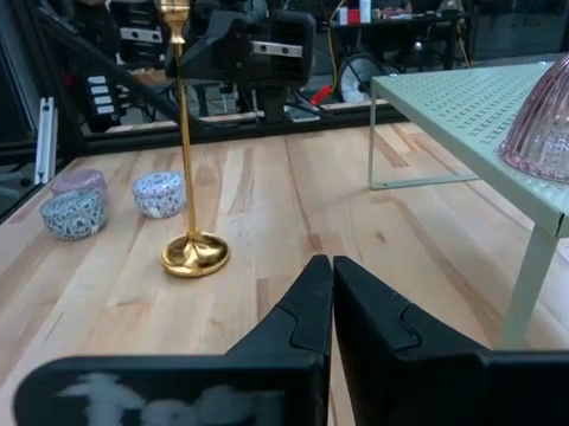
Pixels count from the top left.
Question: What's the camera depth reading for point <357, 299>, in mm? Just the number.
Answer: 78

Question: I need to know: is point <439, 173> nearer the camera than point <23, 37> is? Yes or no?
Answer: Yes

Question: I'm checking: point <494, 234> further than 900 mm from the camera? Yes or no?
Answer: No

Question: i need the depth for point <1, 401>
Use mm. Just the number.
Answer: 264

